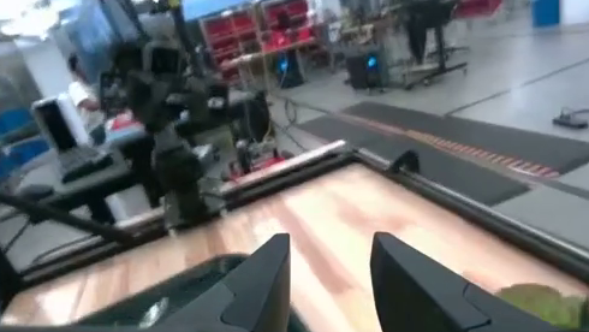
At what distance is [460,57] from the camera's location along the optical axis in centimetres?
563.5

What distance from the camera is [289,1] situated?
522.3cm

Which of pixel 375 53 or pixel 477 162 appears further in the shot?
pixel 375 53

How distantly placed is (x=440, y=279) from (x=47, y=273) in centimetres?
82.3

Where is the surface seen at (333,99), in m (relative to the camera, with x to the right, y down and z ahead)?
(0.559, -0.949, 5.598)

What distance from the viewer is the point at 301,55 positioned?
5520 millimetres

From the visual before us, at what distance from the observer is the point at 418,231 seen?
55.3 cm

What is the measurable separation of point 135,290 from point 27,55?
511.6 cm

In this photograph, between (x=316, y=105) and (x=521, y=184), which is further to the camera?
(x=316, y=105)

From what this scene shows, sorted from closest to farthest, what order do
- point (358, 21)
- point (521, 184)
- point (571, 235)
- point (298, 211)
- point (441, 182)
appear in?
point (298, 211) < point (571, 235) < point (521, 184) < point (441, 182) < point (358, 21)

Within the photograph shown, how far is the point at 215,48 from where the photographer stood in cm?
531.4

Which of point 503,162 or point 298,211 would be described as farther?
point 503,162

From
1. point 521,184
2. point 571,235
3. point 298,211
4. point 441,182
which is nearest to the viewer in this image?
point 298,211

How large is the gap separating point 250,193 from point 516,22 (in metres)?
6.260

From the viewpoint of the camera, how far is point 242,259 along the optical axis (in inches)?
22.75

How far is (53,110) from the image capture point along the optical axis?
1.729m

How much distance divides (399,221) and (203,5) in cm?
511.7

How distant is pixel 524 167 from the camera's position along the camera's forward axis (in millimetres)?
2544

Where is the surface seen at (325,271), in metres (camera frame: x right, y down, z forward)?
(0.042, 0.144, 0.523)

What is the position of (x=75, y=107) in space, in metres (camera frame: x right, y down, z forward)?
(-1.006, -0.266, 1.768)

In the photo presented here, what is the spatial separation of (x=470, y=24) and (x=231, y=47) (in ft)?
11.692

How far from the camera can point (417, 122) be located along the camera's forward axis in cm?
394.8

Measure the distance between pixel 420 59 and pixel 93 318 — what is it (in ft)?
17.745
